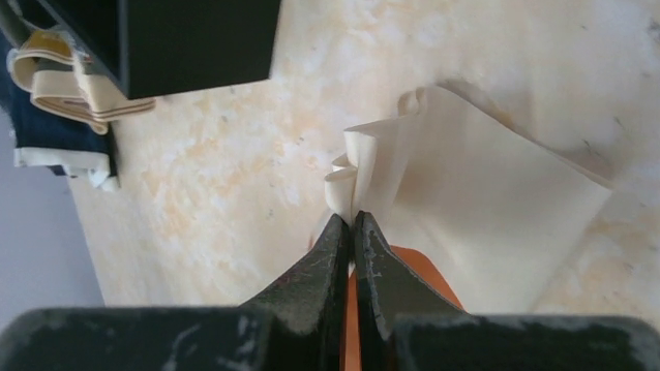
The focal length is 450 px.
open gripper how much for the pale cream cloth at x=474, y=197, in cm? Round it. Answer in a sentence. The true width of the pale cream cloth at x=474, y=197 is 9 cm.
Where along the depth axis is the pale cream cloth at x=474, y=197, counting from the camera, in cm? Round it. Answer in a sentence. The distance between the camera and the pale cream cloth at x=474, y=197 comes out to 17 cm.
